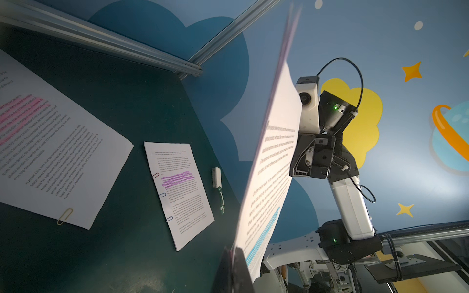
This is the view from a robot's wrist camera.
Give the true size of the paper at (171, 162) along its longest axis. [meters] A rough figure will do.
about 0.29 m
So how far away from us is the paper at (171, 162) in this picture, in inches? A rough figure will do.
about 21 in
